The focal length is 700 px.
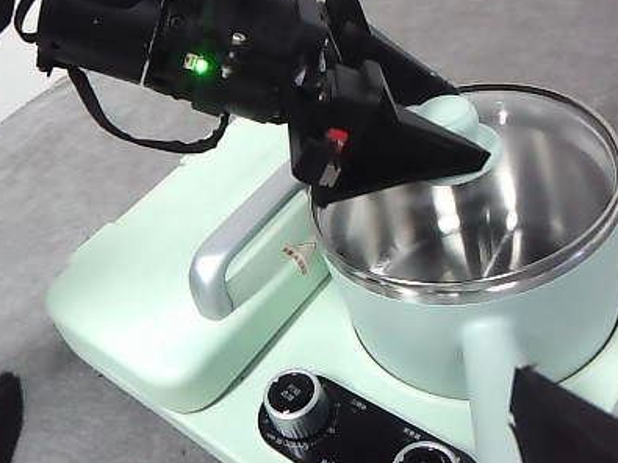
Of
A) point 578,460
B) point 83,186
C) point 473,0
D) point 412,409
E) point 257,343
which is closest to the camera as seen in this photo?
point 578,460

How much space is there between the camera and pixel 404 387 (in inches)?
15.54

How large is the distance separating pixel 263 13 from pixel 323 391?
0.204 metres

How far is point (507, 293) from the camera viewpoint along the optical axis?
31.9 centimetres

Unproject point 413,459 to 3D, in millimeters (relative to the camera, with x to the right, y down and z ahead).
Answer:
(50, 109, 345)

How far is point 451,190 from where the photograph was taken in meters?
0.374

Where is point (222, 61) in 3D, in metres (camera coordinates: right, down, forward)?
(-0.037, -0.072, 0.297)

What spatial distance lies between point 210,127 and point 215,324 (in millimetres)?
382

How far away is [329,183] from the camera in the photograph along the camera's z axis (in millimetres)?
330

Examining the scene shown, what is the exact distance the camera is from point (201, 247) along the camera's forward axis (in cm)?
42.5

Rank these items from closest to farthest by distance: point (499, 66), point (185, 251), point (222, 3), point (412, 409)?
point (222, 3) → point (412, 409) → point (185, 251) → point (499, 66)

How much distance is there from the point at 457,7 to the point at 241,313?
51.6 cm

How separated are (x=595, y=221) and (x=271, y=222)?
0.623 ft

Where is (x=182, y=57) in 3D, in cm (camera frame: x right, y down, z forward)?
(-5.4, -7.5, 29.8)

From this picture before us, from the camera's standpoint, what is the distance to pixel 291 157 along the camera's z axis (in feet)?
1.038

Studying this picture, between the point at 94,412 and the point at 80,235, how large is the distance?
0.220 meters

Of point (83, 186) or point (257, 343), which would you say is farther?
point (83, 186)

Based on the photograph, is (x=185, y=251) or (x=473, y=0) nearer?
(x=185, y=251)

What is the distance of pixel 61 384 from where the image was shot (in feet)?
1.775

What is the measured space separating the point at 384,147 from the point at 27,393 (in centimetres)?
37.5

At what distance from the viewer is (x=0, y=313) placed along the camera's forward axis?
625 millimetres

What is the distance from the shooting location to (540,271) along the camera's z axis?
0.316 meters

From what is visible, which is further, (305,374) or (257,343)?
(257,343)
